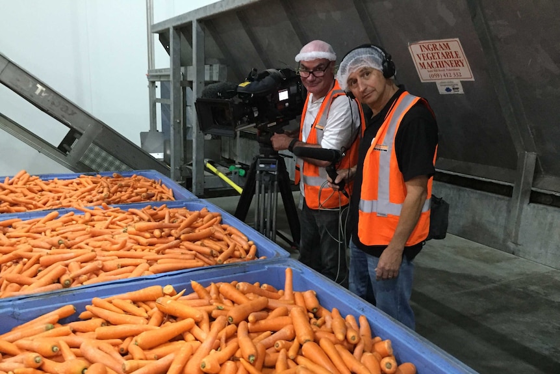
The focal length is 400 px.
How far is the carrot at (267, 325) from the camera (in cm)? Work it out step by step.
Endpoints: (248, 330), (291, 321)
Real size ≈ 15.3 cm
Size in the image = √((291 − 248)² + (330 − 321)²) = 44 px
Depth = focal length × real size ÷ size in the image = 400 × 15.3 ÷ 44 = 139.1 cm
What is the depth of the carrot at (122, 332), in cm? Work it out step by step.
Endpoints: (95, 334), (158, 327)
Real size ≈ 20.9 cm
Size in the image = √((158 − 95)² + (334 − 327)²) = 63 px
Depth = focal length × real size ÷ size in the image = 400 × 20.9 ÷ 63 = 132.7 cm
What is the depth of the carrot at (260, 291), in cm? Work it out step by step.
Endpoints: (236, 284), (279, 298)
Real size ≈ 17.7 cm
Size in the image = √((279 − 236)² + (298 − 284)²) = 45 px
Depth = focal length × real size ÷ size in the image = 400 × 17.7 ÷ 45 = 157.3 cm
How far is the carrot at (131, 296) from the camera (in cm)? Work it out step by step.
Endpoints: (106, 300), (162, 286)
Real size ≈ 21.7 cm
Size in the image = √((162 − 106)² + (300 − 286)²) = 58 px
Depth = focal length × real size ÷ size in the image = 400 × 21.7 ÷ 58 = 149.7 cm
